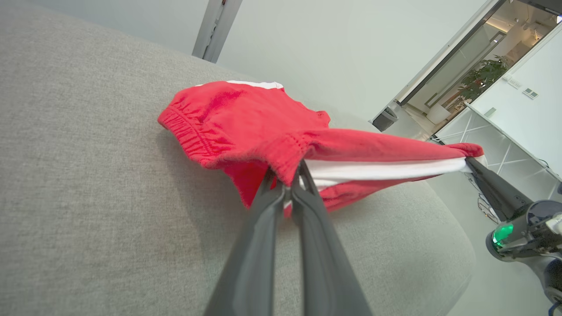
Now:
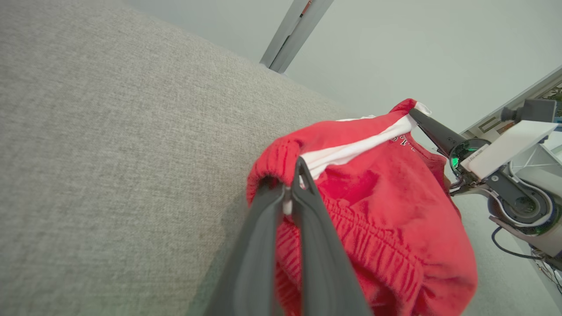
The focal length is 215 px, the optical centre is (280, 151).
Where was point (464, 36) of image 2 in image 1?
[363, 18]
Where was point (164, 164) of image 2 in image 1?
[87, 91]
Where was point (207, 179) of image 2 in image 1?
[115, 100]
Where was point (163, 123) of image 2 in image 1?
[86, 74]
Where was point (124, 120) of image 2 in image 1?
[61, 71]
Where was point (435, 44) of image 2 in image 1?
[341, 28]
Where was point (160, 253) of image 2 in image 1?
[84, 124]
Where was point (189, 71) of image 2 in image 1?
[106, 49]
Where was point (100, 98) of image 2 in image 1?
[46, 61]
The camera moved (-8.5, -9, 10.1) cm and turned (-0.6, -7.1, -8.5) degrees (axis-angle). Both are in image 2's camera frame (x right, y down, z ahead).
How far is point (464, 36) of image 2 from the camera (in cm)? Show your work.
Same point in image 1: (363, 18)
Lens distortion: too large to triangulate
Estimated depth ≈ 59.2 cm
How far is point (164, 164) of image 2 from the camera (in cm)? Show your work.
Same point in image 1: (87, 91)
Lens distortion: too large to triangulate
Estimated depth ≈ 11.3 cm
